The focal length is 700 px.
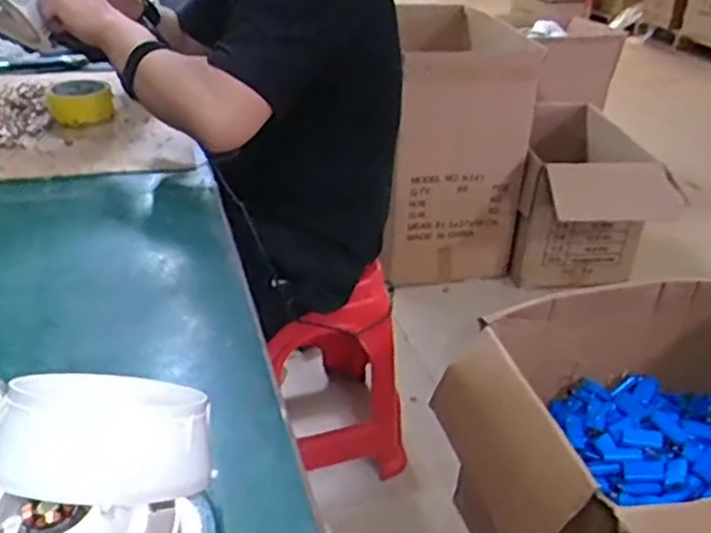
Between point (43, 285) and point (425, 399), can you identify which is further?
point (425, 399)

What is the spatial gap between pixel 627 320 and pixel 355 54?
716 millimetres

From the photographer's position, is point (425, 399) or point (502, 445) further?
point (425, 399)

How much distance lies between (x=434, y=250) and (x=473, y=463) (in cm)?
94.3

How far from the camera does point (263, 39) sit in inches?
34.65

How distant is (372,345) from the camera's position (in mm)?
1267

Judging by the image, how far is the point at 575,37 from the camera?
2.250 metres

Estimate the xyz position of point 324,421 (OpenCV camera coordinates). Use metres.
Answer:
(-0.068, 0.338, 1.510)

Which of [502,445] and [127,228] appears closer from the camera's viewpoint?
[127,228]

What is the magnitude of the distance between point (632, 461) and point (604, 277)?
869 mm

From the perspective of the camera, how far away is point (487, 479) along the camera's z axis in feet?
3.390

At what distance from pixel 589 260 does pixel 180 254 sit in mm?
1478

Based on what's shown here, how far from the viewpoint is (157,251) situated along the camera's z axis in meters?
0.714

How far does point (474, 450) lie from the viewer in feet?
3.513

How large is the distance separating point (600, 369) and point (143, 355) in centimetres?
103.6

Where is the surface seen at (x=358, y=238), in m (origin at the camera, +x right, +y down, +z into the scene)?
(0.005, -0.050, 1.233)

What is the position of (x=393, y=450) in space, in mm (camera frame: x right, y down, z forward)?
(73, 358, 1352)

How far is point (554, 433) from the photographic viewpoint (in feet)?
3.053

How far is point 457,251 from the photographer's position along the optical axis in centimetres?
193.9

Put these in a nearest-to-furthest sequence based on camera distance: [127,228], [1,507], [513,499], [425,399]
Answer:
[1,507], [127,228], [513,499], [425,399]

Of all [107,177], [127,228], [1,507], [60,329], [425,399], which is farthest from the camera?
[425,399]

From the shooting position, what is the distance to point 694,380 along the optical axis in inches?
53.20

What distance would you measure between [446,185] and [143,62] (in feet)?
3.663
